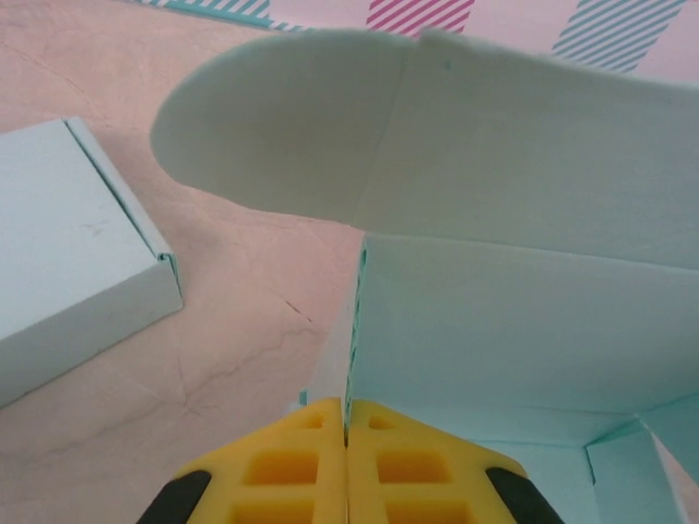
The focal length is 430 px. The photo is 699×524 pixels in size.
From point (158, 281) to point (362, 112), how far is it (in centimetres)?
14.8

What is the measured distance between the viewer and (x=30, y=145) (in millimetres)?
198

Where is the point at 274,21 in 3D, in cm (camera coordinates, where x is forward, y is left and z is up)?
(38.5, 6.2, 21.9)

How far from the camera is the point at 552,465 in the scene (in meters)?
0.194

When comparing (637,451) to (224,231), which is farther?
(224,231)

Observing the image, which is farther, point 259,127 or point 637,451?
point 637,451

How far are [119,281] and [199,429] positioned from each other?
72 mm

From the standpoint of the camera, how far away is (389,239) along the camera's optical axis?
3.56 inches

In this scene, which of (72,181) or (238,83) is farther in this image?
(72,181)

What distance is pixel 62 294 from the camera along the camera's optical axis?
0.536ft

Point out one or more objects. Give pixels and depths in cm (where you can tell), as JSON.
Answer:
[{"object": "open paper box", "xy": [513, 329]}, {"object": "closed box", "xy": [66, 251], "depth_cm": 17.3}]

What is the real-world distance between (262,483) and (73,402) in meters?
0.152

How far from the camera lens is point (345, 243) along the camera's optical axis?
25.3 cm

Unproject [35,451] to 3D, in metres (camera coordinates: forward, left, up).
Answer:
(0.169, 0.122, -0.075)

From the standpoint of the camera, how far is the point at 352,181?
7.7cm

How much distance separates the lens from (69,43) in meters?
0.306

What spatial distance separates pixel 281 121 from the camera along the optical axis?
2.64 inches

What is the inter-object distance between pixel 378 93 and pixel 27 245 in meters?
0.172
